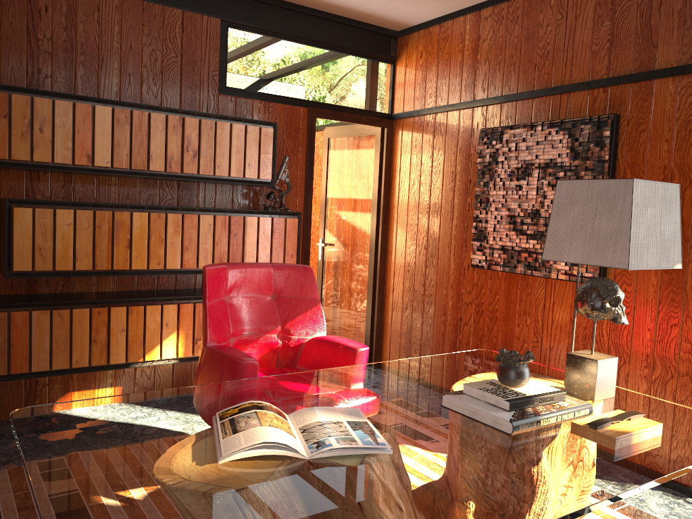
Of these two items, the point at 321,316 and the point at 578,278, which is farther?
the point at 321,316

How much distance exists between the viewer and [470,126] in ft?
12.8

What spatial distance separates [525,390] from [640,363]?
4.71 ft

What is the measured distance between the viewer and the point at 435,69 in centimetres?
415

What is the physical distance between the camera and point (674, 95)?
9.21ft

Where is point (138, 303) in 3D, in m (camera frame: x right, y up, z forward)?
(-1.15, -0.24, 3.32)

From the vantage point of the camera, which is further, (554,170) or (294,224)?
(294,224)

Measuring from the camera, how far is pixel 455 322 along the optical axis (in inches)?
158

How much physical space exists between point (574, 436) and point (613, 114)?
1.94 m

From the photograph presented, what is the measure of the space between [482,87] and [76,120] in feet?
7.83

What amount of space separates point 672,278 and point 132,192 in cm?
292

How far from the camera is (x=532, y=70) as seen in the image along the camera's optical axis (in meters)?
3.48

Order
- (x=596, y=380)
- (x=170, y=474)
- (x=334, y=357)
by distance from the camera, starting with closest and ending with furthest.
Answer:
(x=170, y=474) < (x=596, y=380) < (x=334, y=357)

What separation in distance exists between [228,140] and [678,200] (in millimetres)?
2396

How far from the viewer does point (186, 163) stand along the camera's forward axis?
3.36 m

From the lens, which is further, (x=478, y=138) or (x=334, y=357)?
(x=478, y=138)

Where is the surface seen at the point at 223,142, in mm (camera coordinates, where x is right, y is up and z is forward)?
(-711, 680, 3474)

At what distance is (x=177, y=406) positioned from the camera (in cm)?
174

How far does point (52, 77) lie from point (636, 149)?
10.1 feet

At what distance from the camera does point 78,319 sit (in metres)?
3.12

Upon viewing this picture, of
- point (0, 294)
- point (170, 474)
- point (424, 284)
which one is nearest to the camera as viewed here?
point (170, 474)

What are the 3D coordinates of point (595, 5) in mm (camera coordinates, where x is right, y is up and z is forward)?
(1310, 1331, 3143)

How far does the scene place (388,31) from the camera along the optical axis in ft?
14.5
